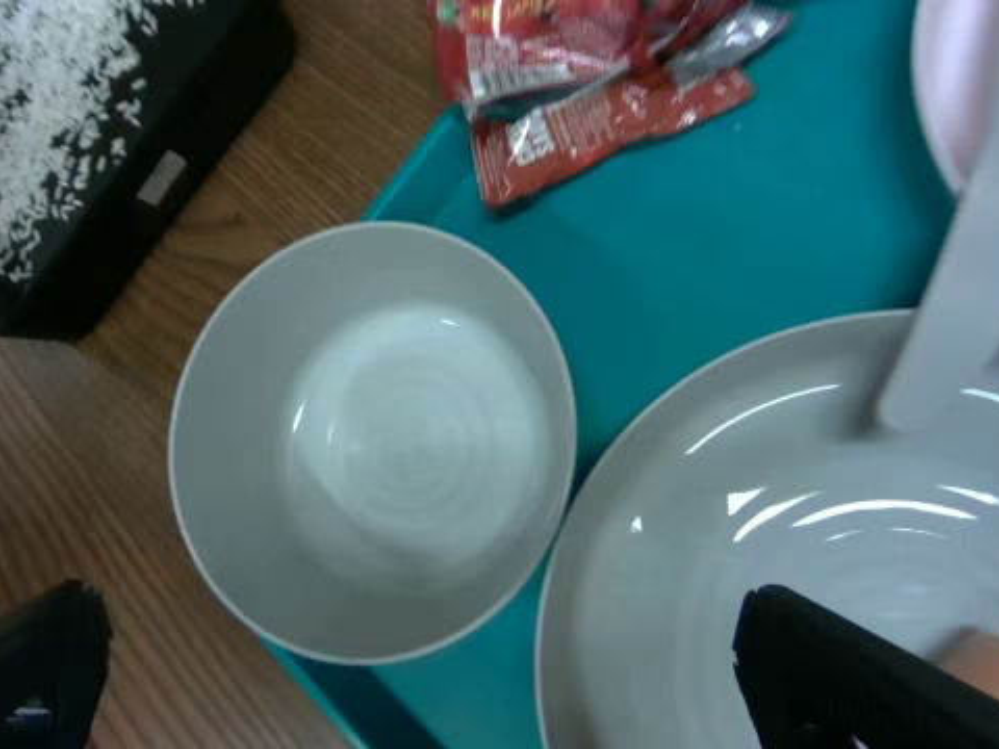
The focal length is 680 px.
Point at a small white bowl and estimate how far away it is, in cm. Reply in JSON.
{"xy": [373, 427], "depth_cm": 23.0}
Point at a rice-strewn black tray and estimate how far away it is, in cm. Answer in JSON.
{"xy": [215, 63], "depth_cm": 24.5}
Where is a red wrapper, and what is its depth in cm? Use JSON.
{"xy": [535, 148], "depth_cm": 21.8}
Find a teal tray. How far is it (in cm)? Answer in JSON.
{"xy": [752, 227], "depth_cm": 20.8}
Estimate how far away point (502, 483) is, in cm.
21.2
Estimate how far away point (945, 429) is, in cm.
17.7
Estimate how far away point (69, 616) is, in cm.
8.6
